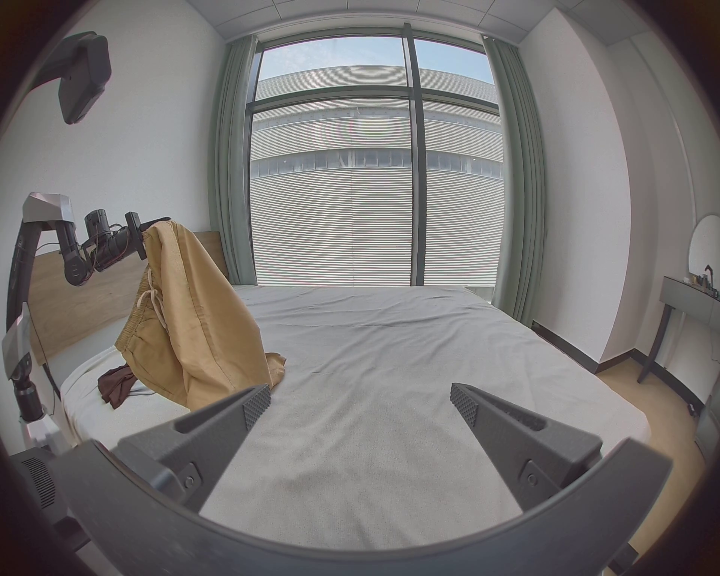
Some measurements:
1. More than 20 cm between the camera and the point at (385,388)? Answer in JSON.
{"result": true}
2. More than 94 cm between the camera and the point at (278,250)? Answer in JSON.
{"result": true}
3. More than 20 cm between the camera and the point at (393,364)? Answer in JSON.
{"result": true}
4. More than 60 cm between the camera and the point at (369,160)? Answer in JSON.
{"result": true}
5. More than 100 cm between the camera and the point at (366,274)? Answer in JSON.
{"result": true}
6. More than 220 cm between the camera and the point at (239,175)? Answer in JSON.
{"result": false}
